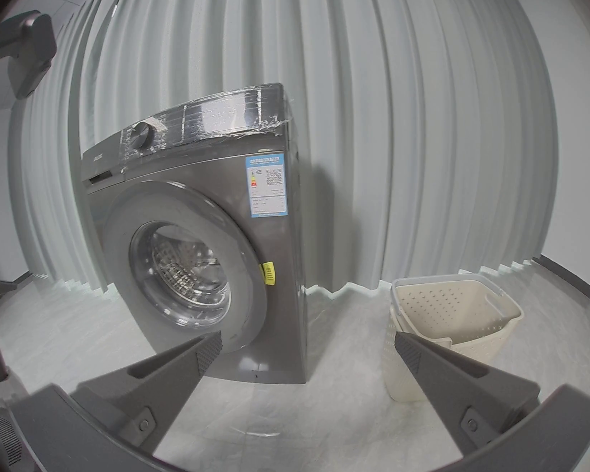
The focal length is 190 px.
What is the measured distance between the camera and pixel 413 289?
52.7 cm

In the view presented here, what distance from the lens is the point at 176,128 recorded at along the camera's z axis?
29.0 cm

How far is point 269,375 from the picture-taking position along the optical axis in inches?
20.66

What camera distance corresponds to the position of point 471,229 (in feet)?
2.534

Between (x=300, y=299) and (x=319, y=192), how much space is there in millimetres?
524

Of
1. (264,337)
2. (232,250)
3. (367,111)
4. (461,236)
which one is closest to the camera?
(232,250)

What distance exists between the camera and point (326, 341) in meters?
0.725

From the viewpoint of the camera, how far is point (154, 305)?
46.5cm

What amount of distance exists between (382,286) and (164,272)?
3.525ft

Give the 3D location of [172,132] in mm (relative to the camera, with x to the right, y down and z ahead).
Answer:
(-234, -196, 292)

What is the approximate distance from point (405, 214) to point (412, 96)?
22.10 inches

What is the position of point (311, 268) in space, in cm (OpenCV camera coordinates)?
(8.3, 17.0, 95.7)

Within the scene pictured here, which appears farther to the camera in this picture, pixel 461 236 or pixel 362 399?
pixel 461 236

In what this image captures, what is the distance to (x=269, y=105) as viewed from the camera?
273 millimetres

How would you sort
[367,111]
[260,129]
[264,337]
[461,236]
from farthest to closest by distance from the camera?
[461,236] → [367,111] → [264,337] → [260,129]

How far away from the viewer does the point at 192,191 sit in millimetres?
334

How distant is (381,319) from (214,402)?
794 millimetres

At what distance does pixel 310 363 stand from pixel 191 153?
765 mm

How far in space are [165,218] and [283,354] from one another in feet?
1.540

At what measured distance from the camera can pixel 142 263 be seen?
1.417 ft

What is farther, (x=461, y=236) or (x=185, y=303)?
(x=461, y=236)

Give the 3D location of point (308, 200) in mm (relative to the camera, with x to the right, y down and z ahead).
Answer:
(60, -162, 831)

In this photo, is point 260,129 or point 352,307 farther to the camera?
point 352,307
